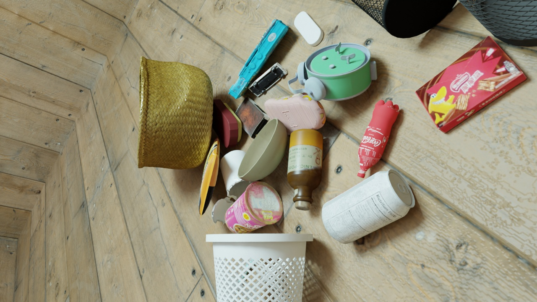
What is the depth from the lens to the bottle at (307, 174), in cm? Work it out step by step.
Edges: (307, 129), (302, 209)
Real size across the view ≈ 16.1 cm
Size in pixels = √((307 - 302)² + (209 - 129)²) = 80 px
Focal length ≈ 380 px
Distance from the camera = focal length · real size / size in pixels = 380 · 16.1 / 80 = 76.5 cm
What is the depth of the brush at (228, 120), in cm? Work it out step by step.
Edges: (213, 100), (238, 141)
Real size across the view ≈ 13.2 cm
Size in pixels = √((238 - 213)² + (141 - 100)²) = 48 px
Distance from the camera = focal length · real size / size in pixels = 380 · 13.2 / 48 = 104.5 cm
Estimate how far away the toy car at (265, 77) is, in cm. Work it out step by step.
Edges: (252, 92), (282, 67)
Real size across the view ≈ 10.3 cm
Size in pixels = √((282 - 252)² + (92 - 67)²) = 39 px
Distance from the camera = focal length · real size / size in pixels = 380 · 10.3 / 39 = 100.4 cm
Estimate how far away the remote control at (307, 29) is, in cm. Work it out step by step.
Edges: (297, 14), (319, 43)
Real size across the view ≈ 8.9 cm
Size in pixels = √((319 - 297)² + (43 - 14)²) = 36 px
Distance from the camera = focal length · real size / size in pixels = 380 · 8.9 / 36 = 93.9 cm
